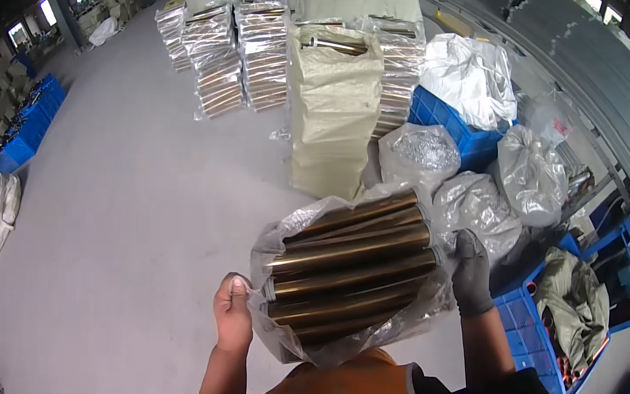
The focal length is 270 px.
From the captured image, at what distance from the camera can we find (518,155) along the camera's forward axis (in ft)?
3.698

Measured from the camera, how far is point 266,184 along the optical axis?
69.49 inches

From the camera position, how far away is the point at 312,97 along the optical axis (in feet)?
3.774

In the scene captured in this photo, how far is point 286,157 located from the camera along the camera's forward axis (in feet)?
6.335

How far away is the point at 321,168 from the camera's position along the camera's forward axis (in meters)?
1.419

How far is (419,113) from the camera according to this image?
1985 mm

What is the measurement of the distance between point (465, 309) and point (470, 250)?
0.099 m

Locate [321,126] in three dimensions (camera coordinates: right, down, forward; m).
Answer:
(0.031, -0.332, 1.239)

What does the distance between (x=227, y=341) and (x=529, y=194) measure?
56.22 inches

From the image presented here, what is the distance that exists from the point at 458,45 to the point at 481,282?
1.862 metres

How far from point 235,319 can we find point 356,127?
1086mm

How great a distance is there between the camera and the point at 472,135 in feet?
4.750

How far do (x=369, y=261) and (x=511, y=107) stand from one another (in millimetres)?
1825

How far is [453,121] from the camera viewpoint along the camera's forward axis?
5.079 ft

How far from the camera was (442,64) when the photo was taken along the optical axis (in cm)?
159.3

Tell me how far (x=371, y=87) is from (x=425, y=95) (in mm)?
897

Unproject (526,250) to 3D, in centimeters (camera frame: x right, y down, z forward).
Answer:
(172.1, 41.0, 164.1)

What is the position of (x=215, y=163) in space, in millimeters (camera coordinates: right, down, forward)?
(-775, -267, 1979)
